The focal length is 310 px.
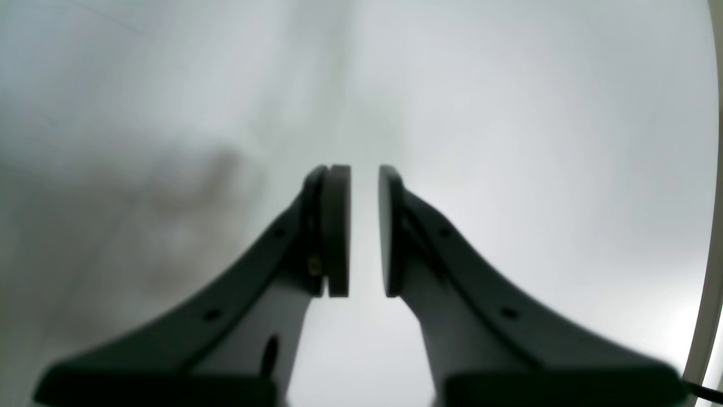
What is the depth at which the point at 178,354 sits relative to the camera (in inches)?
1.88

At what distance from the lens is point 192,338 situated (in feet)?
0.17

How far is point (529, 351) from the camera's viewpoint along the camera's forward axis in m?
0.05

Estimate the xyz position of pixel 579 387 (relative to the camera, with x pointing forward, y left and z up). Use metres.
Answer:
(0.039, -0.027, -0.023)

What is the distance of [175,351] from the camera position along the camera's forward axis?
48mm

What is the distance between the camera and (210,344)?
1.97 inches

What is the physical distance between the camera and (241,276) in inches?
2.65

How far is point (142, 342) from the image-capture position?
50 millimetres

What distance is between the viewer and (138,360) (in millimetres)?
46

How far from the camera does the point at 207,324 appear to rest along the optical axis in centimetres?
5.4
